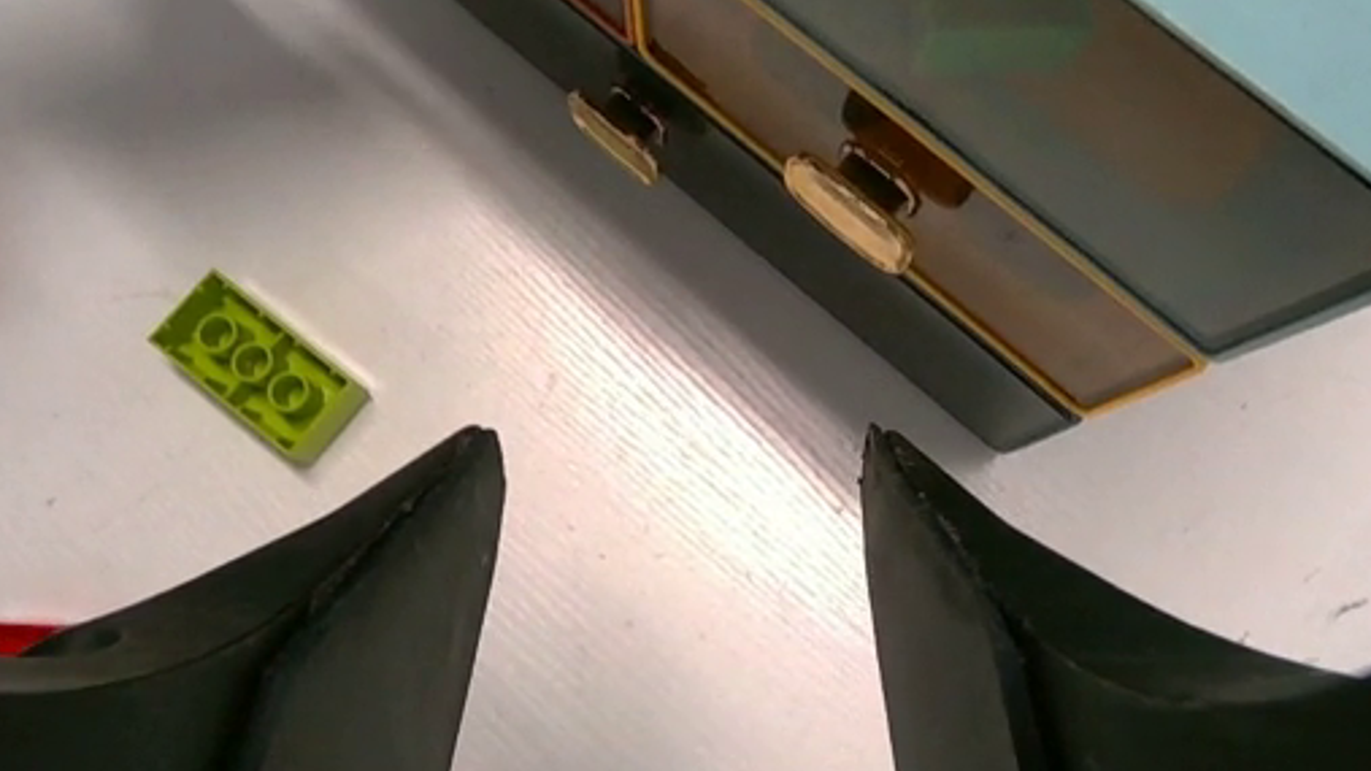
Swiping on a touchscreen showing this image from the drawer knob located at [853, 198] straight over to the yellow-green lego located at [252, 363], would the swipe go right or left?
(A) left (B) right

(A) left

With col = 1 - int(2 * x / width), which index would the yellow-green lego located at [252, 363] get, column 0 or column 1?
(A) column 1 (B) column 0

(A) column 1

